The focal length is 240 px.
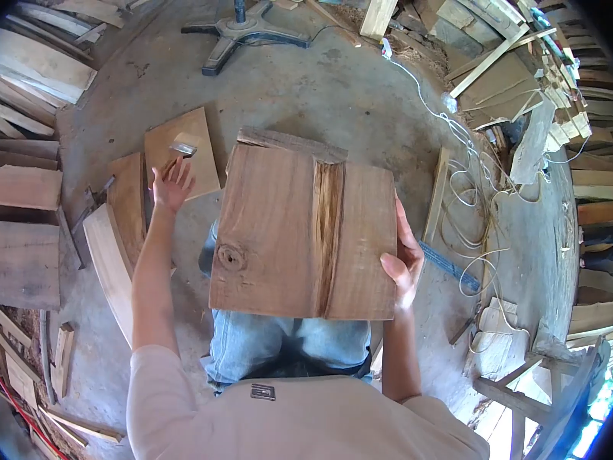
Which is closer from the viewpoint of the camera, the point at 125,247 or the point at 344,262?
the point at 344,262

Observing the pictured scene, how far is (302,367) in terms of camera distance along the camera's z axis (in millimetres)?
379

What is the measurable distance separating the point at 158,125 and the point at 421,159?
3.256 feet

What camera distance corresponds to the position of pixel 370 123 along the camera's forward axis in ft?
2.617

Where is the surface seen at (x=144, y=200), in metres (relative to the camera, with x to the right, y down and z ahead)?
(-0.499, -0.097, 0.601)

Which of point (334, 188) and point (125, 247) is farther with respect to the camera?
point (125, 247)

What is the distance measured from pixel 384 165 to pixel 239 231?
27.48 inches

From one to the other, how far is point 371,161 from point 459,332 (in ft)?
2.571

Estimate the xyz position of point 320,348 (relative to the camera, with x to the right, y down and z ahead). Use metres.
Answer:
(0.025, 0.193, 0.351)

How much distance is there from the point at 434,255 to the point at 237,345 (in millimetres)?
731

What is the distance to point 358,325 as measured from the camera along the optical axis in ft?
1.083

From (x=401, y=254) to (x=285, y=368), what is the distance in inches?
11.18

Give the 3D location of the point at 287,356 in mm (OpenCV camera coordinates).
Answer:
(-33, 239, 399)

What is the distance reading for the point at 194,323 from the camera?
63.5 cm

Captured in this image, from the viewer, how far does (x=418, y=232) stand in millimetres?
799

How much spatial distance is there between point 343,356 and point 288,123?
0.707 meters

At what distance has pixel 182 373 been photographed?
198mm

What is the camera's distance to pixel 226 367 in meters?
0.325

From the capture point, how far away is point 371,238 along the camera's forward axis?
9.95 inches

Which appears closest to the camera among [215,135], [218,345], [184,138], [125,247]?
[218,345]

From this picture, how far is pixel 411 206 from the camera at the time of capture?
2.653ft

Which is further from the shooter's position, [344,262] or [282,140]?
[282,140]

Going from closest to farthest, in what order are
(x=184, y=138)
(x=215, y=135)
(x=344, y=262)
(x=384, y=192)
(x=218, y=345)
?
(x=344, y=262) < (x=384, y=192) < (x=218, y=345) < (x=184, y=138) < (x=215, y=135)
